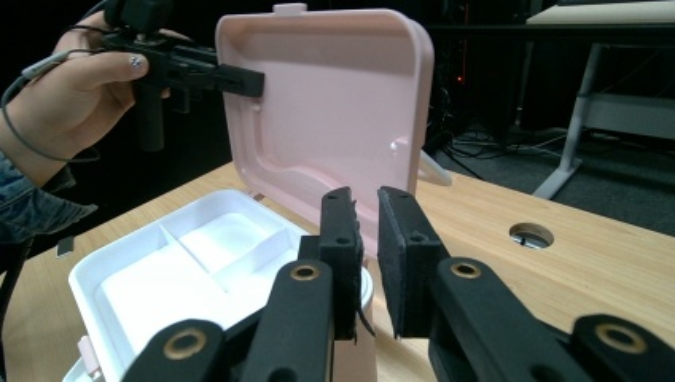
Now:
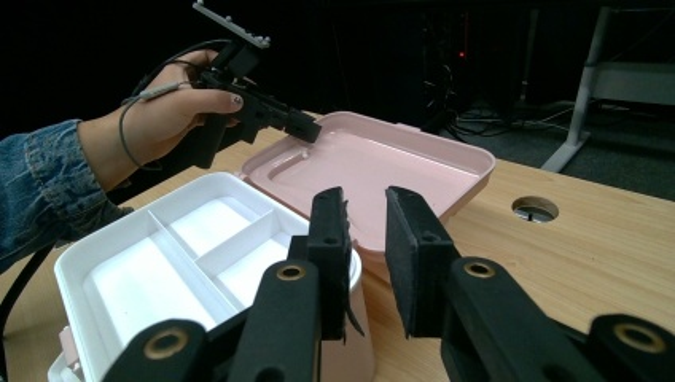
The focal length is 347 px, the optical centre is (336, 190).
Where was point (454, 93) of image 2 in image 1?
[451, 115]
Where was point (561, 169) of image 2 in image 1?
[553, 195]
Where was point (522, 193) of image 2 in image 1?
[519, 219]
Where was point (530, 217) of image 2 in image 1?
[524, 241]
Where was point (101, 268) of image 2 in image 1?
[112, 279]
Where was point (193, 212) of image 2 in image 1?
[204, 227]
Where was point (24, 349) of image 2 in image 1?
[24, 357]
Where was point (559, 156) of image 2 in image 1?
[552, 182]
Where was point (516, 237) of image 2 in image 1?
[513, 262]
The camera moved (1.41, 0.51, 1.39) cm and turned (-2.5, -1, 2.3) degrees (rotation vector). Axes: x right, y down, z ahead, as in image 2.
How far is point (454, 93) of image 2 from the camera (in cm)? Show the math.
In image 1: (451, 115)
Lens distortion: small
Without the rotation = (451, 115) rotated by (2.5, 1, -2.3) degrees = (456, 94)
Disparity in x = 456 - 454 = 2 px, too small to triangulate
Estimated depth: about 198.8 cm
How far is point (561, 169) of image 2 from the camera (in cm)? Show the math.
In image 1: (553, 195)
Lens distortion: small
Without the rotation = (553, 195) rotated by (2.5, 1, -2.3) degrees = (561, 171)
Disparity in y = 171 - 169 = 2 px, too small to triangulate
Estimated depth: about 145.6 cm
